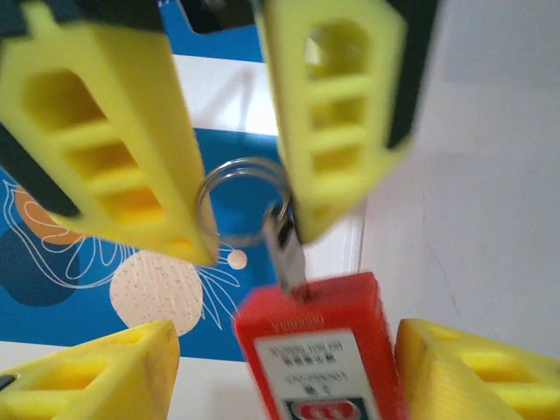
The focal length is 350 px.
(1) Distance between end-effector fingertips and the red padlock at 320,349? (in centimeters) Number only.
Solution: 1.2
